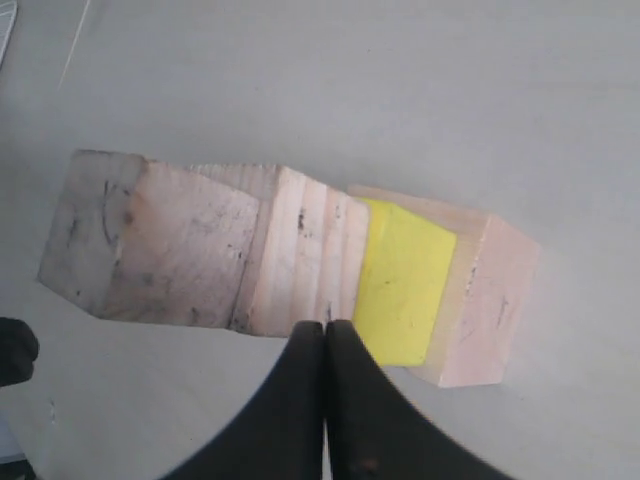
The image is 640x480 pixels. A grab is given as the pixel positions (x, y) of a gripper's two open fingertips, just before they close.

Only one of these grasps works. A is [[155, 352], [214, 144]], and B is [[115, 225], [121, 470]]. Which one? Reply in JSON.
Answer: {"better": "A", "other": "slips"}

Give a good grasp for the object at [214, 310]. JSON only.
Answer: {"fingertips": [[154, 348], [213, 146]]}

